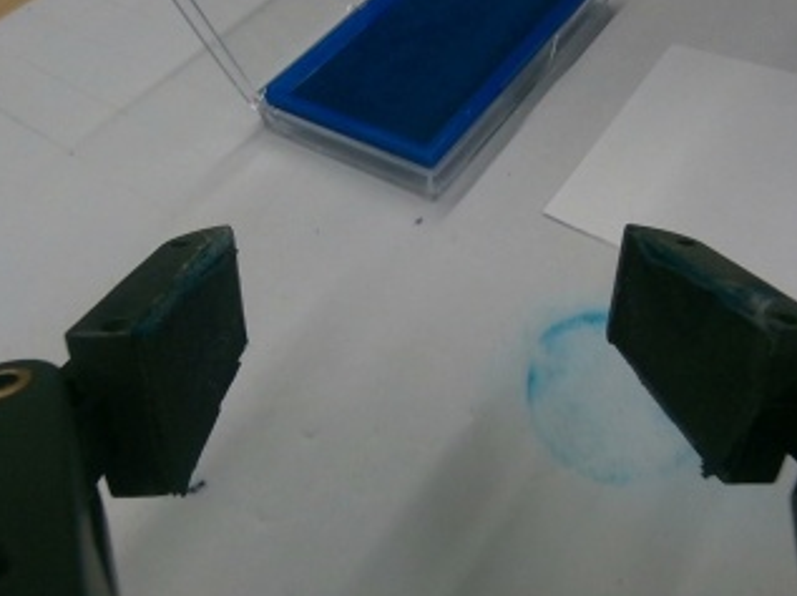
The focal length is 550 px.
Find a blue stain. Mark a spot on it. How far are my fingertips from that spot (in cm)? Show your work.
Where the fingertips would meet: pixel (424, 273), depth ≈ 10.8 cm
Blue stain: pixel (609, 436), depth ≈ 14.0 cm
Ahead = object depth - fingertip depth = 14.0 - 10.8 = 3.2 cm
Right of the fingertips ≈ 4.9 cm
Down from the fingertips ≈ 4.0 cm
Straight-line distance = sqrt(ahead^2 + right^2 + down^2) = sqrt(3.2^2 + 4.9^2 + 4.0^2) = 7.1 cm
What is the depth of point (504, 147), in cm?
20.3
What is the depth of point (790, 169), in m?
0.178
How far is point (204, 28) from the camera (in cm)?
28.4
